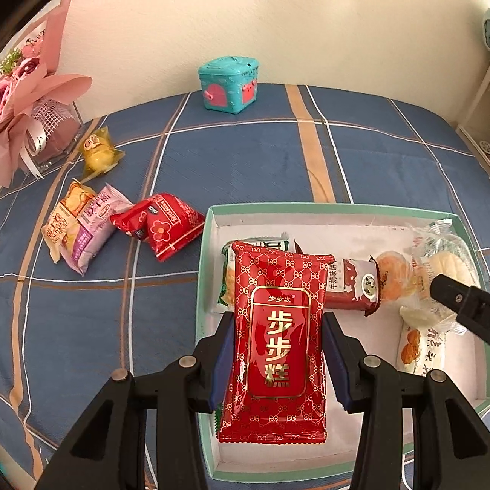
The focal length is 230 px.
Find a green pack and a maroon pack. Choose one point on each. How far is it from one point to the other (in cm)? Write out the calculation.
Green pack: at (227, 279), depth: about 17.5 cm
Maroon pack: at (353, 285), depth: about 17.9 cm
Gap in the image plane: about 10.0 cm
Depth gap = 17.9 - 17.5 = 0.4 cm
Distance = sqrt(gap in the image plane^2 + depth gap^2) = sqrt(10.0^2 + 0.4^2) = 10.0 cm
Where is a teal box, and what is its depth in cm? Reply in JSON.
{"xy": [228, 84], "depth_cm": 26.4}
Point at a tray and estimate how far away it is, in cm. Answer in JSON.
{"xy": [391, 212], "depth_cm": 22.0}
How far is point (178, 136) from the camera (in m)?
0.283
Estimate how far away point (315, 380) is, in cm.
11.0
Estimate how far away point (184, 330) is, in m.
0.182
